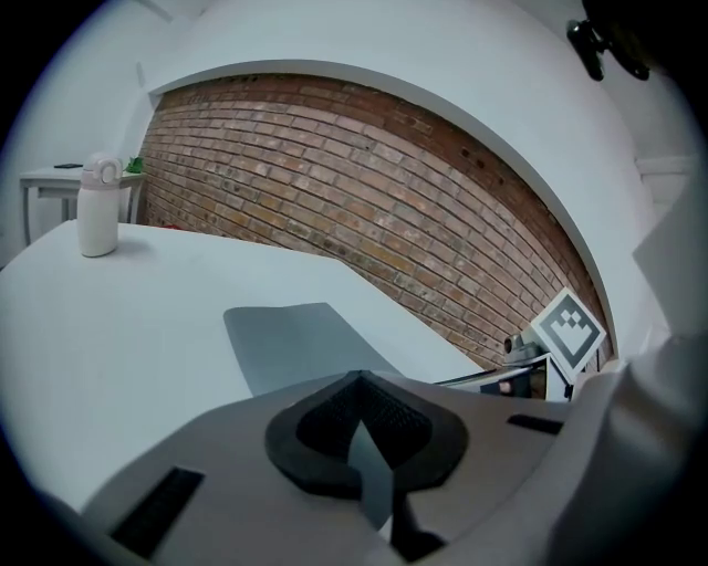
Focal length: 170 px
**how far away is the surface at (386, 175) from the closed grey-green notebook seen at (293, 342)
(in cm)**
Close to 62.4 cm.

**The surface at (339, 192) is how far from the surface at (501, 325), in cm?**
Just about 96.4 cm.

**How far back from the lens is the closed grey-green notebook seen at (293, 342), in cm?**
Maybe 17.6 cm.

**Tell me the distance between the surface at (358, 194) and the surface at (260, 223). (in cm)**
Looks like 42.8 cm.

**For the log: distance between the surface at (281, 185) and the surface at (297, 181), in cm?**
roughly 6.9 cm

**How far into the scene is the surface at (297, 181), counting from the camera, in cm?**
57.4 cm from the camera.

